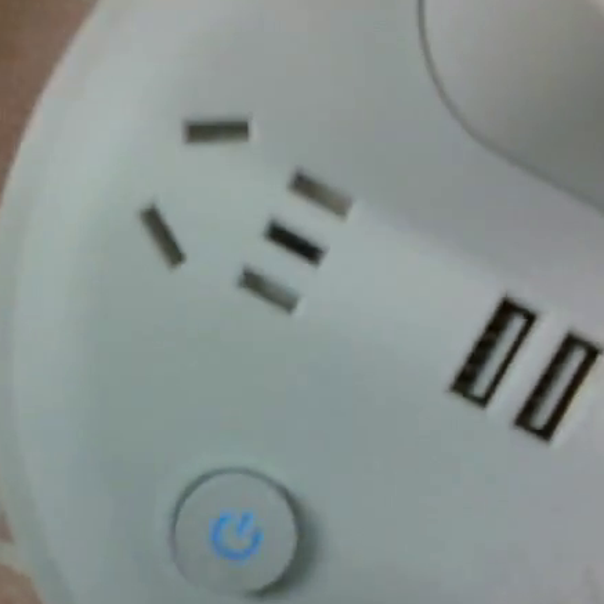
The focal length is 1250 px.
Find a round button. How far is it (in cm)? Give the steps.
Pixel: (237, 536)
Edge pixels: (173, 532), (297, 532)
Apparent size = 297 − 173 = 124 px
True size ≈ 1.5 cm
Depth = focal length × true size / apparent size = 1250 × 1.5 / 124 = 15.1 cm
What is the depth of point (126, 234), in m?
0.15
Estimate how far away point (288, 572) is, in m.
0.15
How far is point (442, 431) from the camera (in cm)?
15.0
